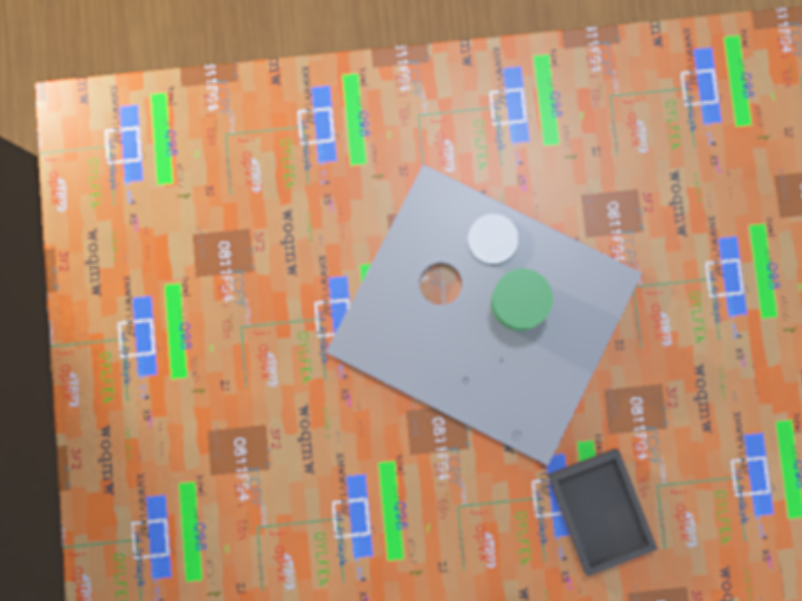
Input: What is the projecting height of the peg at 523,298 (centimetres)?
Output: 5.0
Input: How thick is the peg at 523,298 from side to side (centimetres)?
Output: 5.0
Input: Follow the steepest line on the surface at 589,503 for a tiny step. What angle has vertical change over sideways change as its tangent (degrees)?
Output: 0
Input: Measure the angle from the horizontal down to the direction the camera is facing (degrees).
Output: 84
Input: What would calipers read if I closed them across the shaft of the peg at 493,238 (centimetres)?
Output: 4.4
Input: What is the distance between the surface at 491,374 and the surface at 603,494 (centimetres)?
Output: 14.5
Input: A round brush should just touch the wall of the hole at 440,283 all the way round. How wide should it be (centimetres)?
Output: 3.9
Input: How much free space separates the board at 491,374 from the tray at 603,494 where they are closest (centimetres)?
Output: 0.8
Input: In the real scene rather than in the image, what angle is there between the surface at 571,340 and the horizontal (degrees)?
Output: 0
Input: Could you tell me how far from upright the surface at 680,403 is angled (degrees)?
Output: 90
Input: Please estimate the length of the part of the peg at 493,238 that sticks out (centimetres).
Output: 0.8
